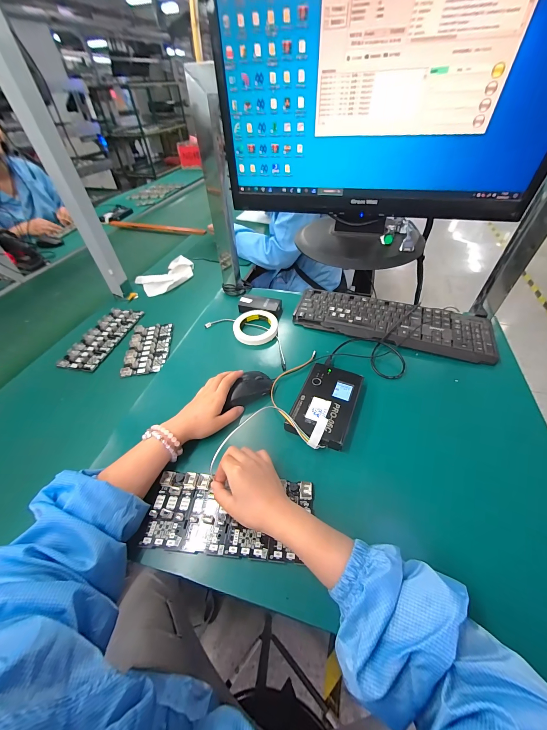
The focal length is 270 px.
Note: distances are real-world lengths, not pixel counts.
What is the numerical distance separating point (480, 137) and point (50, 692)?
0.758m

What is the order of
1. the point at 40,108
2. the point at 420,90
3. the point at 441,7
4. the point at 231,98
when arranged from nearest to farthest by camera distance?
the point at 441,7, the point at 420,90, the point at 231,98, the point at 40,108

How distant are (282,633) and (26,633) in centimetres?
90.2

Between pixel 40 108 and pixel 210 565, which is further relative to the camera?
pixel 40 108

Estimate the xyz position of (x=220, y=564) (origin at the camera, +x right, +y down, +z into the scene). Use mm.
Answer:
(-66, 249, 334)

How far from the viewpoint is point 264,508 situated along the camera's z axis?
319mm

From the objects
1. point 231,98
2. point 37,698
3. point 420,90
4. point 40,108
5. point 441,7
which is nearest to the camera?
point 37,698

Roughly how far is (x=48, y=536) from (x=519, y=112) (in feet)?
2.605

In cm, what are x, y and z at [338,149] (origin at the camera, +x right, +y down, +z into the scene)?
(10.7, -35.4, 43.9)

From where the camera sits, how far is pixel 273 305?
0.667 metres

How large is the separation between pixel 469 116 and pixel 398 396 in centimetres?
42.7

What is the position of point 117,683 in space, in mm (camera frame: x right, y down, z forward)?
(-128, 263, 221)

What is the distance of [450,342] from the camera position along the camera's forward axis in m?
0.566

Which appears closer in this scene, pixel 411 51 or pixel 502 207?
pixel 411 51

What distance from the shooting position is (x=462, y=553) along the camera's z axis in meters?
0.337

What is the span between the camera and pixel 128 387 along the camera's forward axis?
1.950 feet

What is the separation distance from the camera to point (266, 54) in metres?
0.384

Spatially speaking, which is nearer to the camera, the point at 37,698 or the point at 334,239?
the point at 37,698

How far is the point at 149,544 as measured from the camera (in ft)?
1.144

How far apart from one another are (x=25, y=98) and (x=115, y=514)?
76.1 centimetres

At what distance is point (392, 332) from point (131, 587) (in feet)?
2.455

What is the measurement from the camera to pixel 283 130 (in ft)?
1.446

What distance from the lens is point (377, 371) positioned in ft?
1.785
